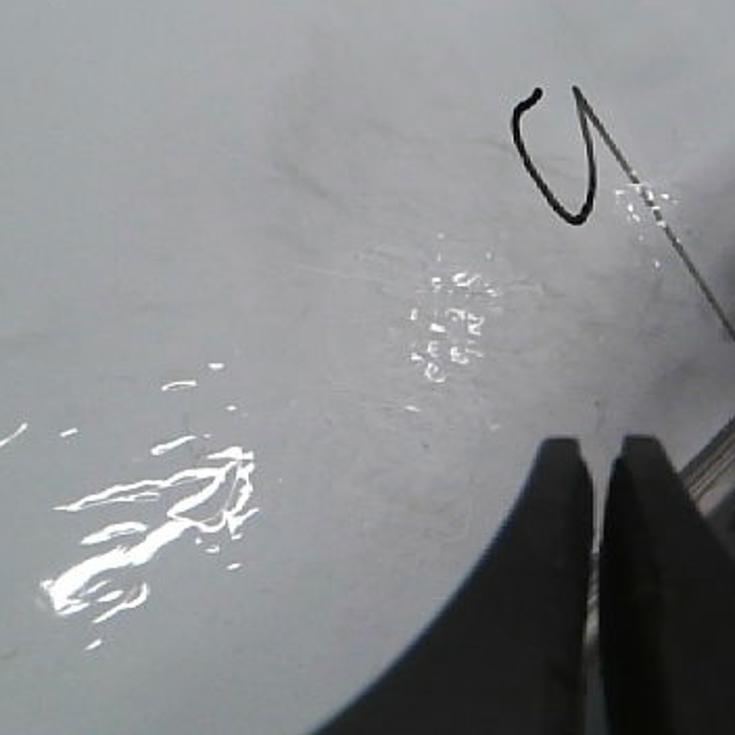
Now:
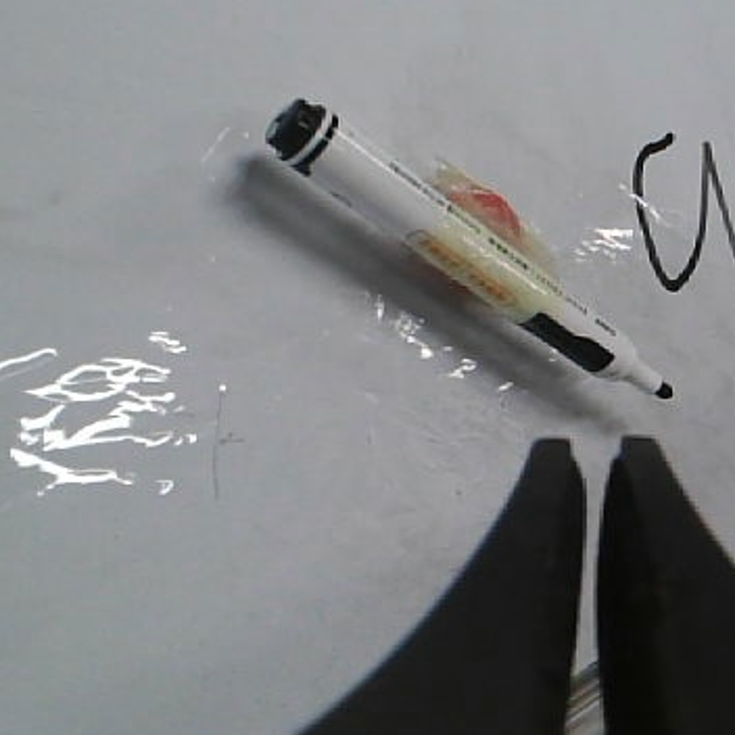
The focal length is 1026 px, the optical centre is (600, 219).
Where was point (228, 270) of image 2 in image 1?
[160, 314]
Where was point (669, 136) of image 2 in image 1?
[537, 91]
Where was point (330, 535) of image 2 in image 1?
[318, 508]
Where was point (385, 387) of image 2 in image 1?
[331, 375]
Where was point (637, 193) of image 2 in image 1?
[520, 149]
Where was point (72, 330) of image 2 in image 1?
[39, 399]
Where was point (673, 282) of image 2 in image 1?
[577, 217]
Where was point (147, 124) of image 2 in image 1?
[51, 213]
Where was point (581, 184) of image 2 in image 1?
[464, 156]
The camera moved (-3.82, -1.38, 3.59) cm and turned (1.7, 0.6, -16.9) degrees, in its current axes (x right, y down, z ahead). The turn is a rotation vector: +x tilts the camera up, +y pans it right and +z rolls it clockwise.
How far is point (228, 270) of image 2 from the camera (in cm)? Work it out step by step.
In image 1: (160, 314)
Lens distortion: small
Without the rotation = (160, 314) rotated by (-1.7, -0.6, 16.9) degrees = (134, 210)
Parallax in x = 134 − 228 = -94 px
Pixels from centre = 134 − 600 = -466 px
Depth = (focal length × move right − pixels from centre × move ahead) ÷ parallax = (1026 × (-3.82) − (-466) × 3.59) ÷ (-94) = (-3919.32 − (-1672.94)) ÷ (-94) = -2246.38 ÷ (-94) = 23.9 cm
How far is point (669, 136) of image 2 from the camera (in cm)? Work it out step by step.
In image 1: (537, 91)
Lens distortion: small
Without the rotation = (537, 91) rotated by (-1.7, -0.6, 16.9) degrees = (562, 107)
Parallax in x = 562 − 669 = -107 px
Pixels from centre = 562 − 600 = -38 px
Depth = (focal length × move right − pixels from centre × move ahead) ÷ parallax = (1026 × (-3.82) − (-38) × 3.59) ÷ (-107) = (-3919.32 − (-136.42)) ÷ (-107) = -3782.9 ÷ (-107) = 35.4 cm
